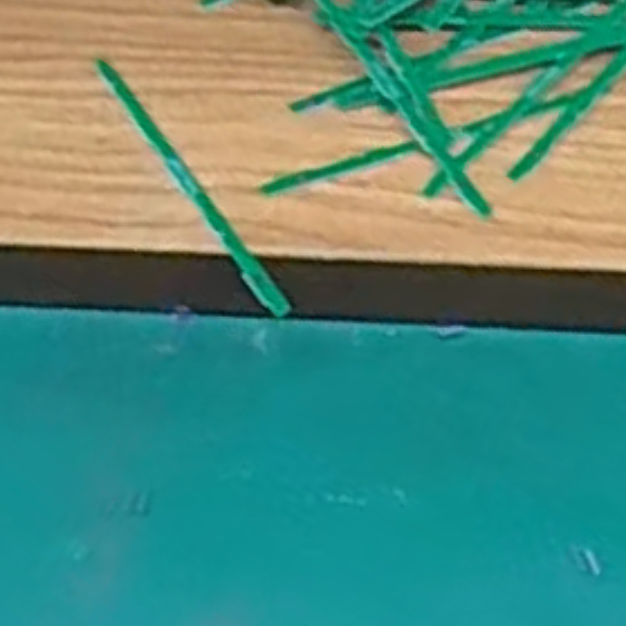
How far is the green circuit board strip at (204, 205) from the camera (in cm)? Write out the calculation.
Edge pixels: (100, 58), (283, 319)
Physical size ≈ 7.3 cm
Size in the image = √((283 − 100)² + (319 − 58)²) = 319 px
Focal length ≈ 1350 px
Distance = focal length × physical size ÷ size in the image = 1350 × 7.3 ÷ 319 = 30.9 cm
